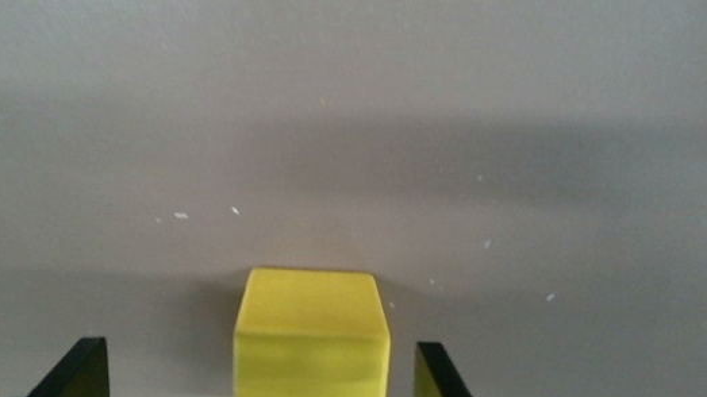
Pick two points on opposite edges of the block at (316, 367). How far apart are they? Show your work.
Real size: about 4.9 cm
Edge pixels: (234, 363), (386, 371)
Apparent size = sqrt((386 - 234)^2 + (371 - 363)^2) = 152 px
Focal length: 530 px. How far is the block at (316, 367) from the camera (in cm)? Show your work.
Distance = focal length * real size / apparent size = 530 * 4.9 / 152 = 17.1 cm
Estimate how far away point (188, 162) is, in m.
0.204
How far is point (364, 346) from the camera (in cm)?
16.6
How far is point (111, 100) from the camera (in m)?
0.200
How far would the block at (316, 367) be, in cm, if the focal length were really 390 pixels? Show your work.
Distance = focal length * real size / apparent size = 390 * 4.9 / 152 = 12.6 cm
